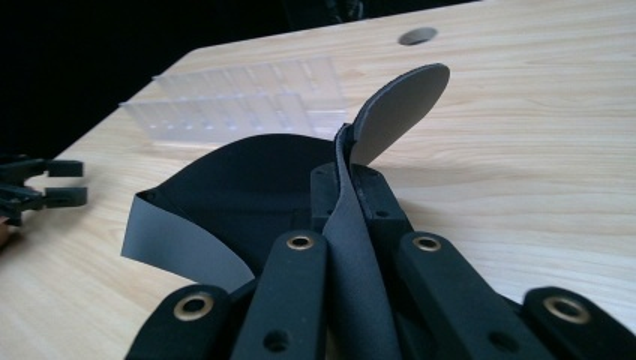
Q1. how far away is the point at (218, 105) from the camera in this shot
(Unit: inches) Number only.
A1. 13.2

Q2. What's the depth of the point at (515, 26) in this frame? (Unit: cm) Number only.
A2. 36.3

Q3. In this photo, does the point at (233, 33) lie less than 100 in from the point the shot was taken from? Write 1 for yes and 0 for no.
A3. 1

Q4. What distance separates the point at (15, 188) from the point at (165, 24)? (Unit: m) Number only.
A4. 1.035

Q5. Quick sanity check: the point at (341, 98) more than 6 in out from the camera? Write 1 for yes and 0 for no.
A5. 1

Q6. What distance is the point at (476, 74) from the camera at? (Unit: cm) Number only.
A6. 32.4

